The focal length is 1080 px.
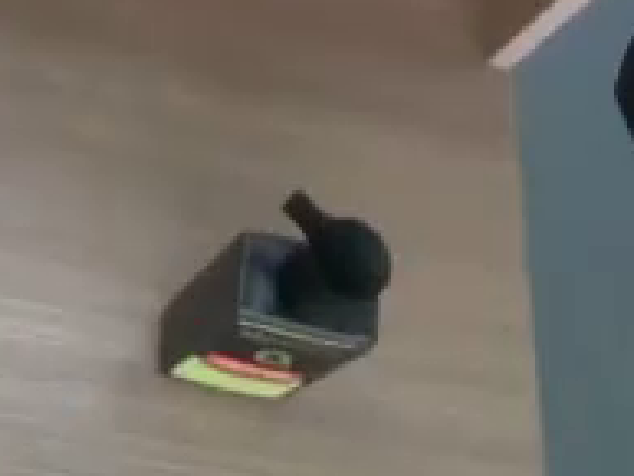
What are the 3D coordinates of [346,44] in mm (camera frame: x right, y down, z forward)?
(15, -112, 627)

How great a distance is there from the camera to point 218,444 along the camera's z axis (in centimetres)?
50.5

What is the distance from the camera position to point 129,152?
1.762 feet

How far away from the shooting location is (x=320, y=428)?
20.92 inches

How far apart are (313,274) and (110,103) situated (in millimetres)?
183

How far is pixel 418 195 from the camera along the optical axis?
0.611 m

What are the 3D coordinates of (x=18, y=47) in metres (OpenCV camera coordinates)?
(-0.154, -0.097, 0.527)

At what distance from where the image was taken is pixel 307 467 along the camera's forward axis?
0.520 m

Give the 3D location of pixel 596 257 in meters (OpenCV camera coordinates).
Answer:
(0.400, 0.025, 1.706)

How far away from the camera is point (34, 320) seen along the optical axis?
0.484m

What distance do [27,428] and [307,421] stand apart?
13.5 centimetres

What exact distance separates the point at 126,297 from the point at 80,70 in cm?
12.3

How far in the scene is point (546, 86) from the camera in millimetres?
1785

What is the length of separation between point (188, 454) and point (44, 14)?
23.5 cm

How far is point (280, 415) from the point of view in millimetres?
524

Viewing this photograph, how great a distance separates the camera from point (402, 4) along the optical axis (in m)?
0.656

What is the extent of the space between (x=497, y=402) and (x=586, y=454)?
1030mm
